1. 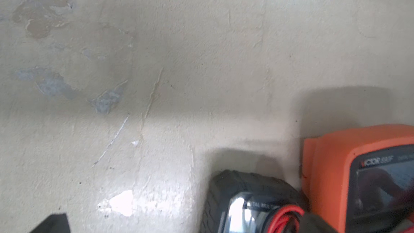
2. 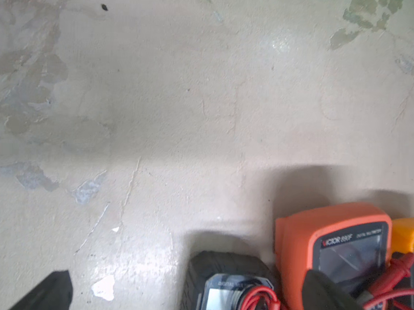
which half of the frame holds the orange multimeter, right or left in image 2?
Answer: right
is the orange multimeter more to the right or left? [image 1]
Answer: right
